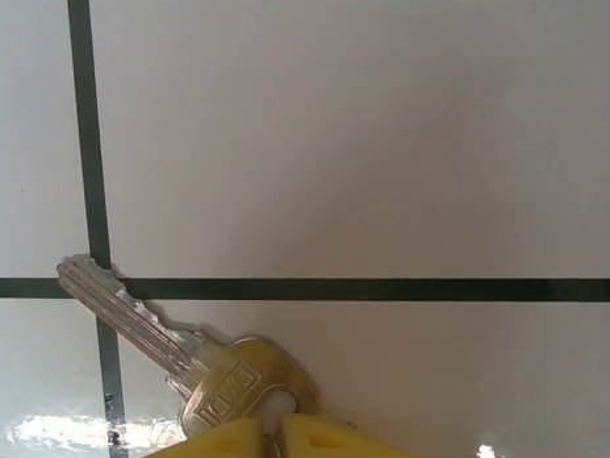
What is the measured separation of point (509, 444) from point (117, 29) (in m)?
0.10

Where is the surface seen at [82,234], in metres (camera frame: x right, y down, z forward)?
(-0.041, 0.001, 0.092)

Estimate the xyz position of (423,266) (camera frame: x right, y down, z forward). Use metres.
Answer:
(0.020, 0.006, 0.090)

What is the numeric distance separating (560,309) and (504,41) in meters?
0.04

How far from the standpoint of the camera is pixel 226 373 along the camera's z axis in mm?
93

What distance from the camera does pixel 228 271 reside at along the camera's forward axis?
92 millimetres

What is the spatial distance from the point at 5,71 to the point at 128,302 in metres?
0.05

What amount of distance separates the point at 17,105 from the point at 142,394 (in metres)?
0.06

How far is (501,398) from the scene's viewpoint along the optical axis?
3.65 inches

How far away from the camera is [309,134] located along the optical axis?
0.288 ft

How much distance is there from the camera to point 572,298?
0.09m

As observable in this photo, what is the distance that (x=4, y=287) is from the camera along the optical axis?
0.311ft

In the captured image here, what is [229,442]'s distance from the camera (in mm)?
77

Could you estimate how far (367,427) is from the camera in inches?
3.74

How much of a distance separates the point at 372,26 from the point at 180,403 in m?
0.07

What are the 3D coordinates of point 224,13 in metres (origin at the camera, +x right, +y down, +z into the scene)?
(-0.013, -0.035, 0.086)

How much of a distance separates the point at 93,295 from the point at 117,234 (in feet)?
0.04

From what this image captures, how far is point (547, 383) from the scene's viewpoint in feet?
0.30
